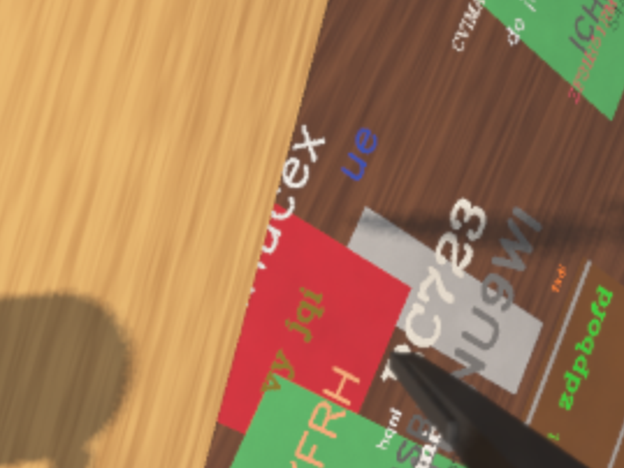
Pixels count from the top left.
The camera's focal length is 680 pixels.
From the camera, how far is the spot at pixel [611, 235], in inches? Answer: Looks like 20.3 inches.
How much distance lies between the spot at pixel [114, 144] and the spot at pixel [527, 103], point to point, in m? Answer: Roughly 0.271 meters.
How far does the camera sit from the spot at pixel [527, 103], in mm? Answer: Its depth is about 452 millimeters.
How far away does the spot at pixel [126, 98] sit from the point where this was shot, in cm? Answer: Roughly 29.5 centimeters from the viewpoint.
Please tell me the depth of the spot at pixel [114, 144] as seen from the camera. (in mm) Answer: Depth: 295 millimeters.
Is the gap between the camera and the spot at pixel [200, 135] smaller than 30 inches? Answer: yes
